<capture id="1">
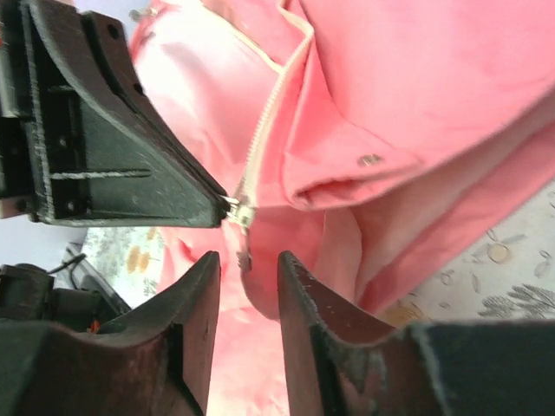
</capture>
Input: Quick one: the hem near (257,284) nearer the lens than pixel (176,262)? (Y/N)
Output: Y
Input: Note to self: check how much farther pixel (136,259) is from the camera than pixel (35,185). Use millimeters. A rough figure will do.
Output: 333
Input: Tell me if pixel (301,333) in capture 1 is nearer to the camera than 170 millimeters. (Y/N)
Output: Y
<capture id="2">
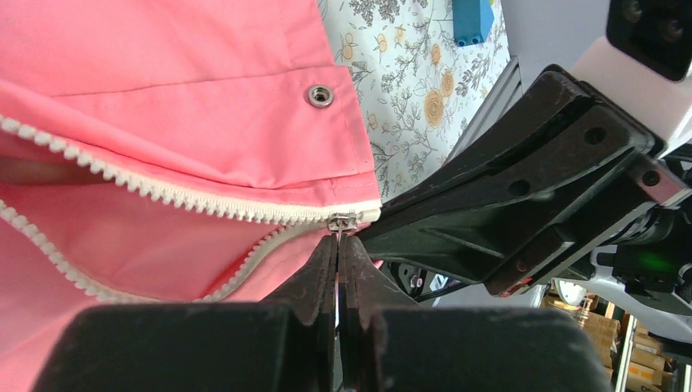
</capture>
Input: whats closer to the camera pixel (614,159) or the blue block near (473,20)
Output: pixel (614,159)
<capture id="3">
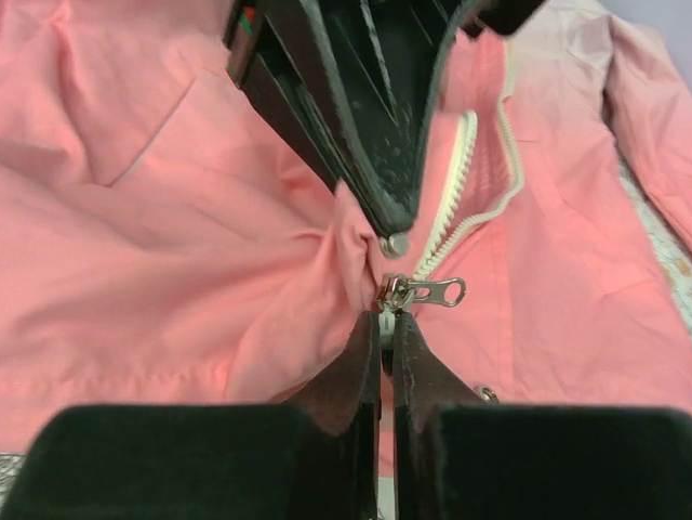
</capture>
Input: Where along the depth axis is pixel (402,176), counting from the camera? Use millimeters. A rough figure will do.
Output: 148
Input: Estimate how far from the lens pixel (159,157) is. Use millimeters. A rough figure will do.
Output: 248
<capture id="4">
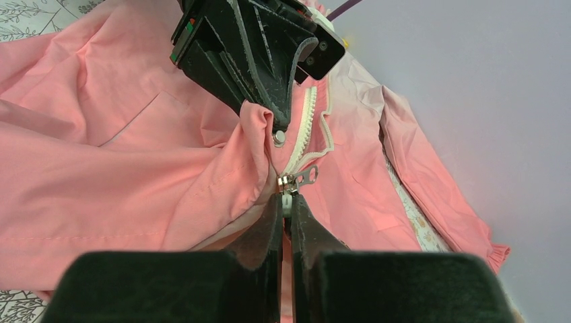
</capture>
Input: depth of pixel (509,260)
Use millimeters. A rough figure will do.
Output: 529
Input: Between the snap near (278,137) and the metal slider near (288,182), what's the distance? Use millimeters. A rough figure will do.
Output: 23
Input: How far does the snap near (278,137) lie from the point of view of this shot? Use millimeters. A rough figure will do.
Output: 147
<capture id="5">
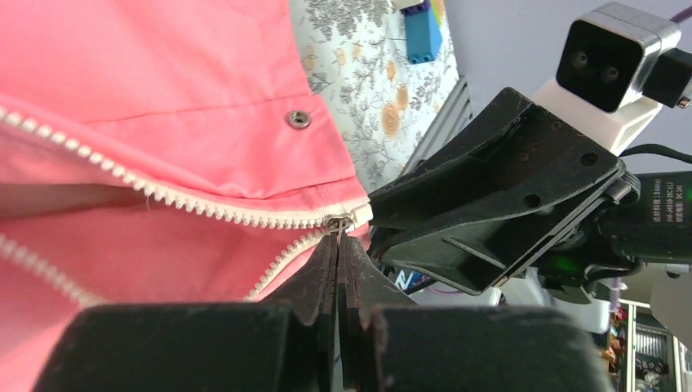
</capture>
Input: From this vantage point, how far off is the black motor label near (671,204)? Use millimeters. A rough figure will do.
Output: 202
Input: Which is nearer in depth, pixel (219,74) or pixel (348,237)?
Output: pixel (348,237)
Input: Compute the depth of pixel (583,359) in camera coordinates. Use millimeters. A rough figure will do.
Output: 30
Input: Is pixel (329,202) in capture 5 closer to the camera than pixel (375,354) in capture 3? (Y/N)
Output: N
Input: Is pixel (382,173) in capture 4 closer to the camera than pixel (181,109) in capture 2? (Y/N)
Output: N
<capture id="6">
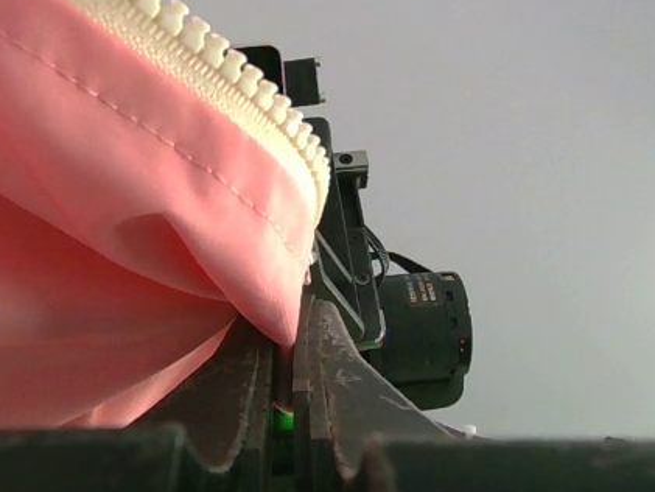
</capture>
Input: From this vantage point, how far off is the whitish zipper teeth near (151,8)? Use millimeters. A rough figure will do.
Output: 95
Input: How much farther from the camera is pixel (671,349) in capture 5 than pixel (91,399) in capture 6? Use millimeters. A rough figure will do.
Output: 2981
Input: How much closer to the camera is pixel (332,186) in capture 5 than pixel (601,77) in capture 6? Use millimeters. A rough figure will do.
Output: 510
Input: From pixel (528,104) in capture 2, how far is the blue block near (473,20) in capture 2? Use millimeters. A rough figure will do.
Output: 275
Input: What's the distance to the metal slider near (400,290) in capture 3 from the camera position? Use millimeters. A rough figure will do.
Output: 144
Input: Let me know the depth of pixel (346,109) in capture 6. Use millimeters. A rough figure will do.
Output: 655
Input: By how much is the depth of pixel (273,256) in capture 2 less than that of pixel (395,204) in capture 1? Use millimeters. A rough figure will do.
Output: 72
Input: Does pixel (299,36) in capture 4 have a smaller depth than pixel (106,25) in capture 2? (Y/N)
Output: N
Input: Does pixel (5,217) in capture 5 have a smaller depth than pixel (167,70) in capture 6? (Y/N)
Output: N
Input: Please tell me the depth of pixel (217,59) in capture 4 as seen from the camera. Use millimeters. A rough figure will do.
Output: 164
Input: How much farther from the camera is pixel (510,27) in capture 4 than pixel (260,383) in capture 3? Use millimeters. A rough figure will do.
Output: 347
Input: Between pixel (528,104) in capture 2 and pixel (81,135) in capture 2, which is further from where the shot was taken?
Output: pixel (528,104) in capture 2
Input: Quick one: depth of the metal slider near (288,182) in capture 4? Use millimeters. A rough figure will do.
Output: 144
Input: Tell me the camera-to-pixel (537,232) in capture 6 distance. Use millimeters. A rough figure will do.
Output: 705
